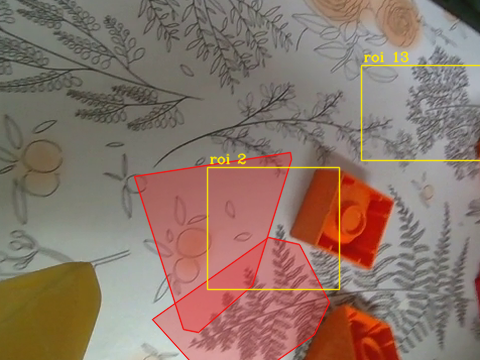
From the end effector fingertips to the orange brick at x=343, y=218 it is 2.7 inches.
